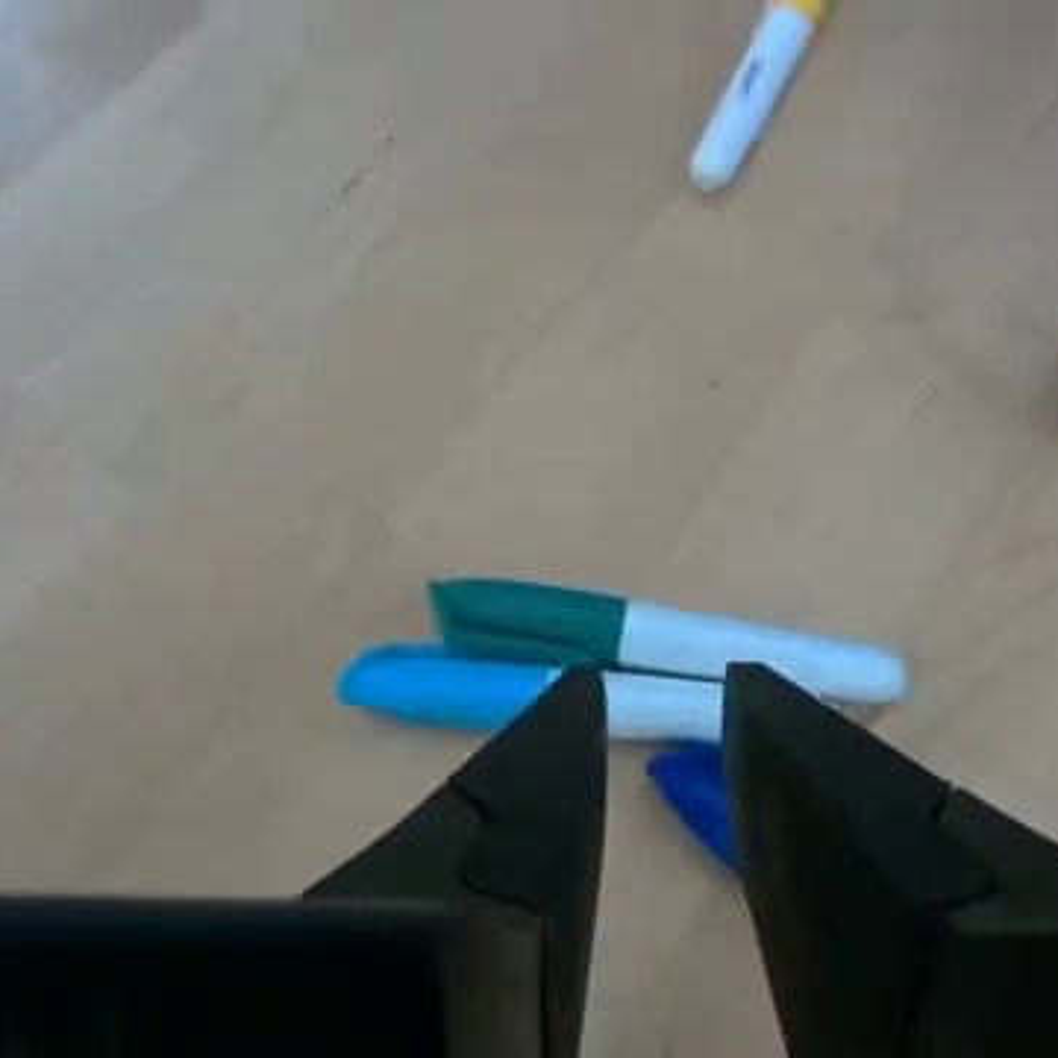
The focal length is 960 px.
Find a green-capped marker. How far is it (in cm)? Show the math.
Pixel: (509, 618)
Opposite edges: (433, 611), (903, 667)
Size in the image = sqrt((903 - 433)^2 + (667 - 611)^2) = 473 px
Actual size ≈ 8.6 cm
Distance = focal length * actual size / size in the image = 960 * 8.6 / 473 = 17.5 cm
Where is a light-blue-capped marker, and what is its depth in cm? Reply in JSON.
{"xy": [409, 680], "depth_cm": 17.2}
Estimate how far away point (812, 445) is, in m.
0.196
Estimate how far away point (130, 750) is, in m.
0.181
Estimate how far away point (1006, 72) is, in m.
0.229
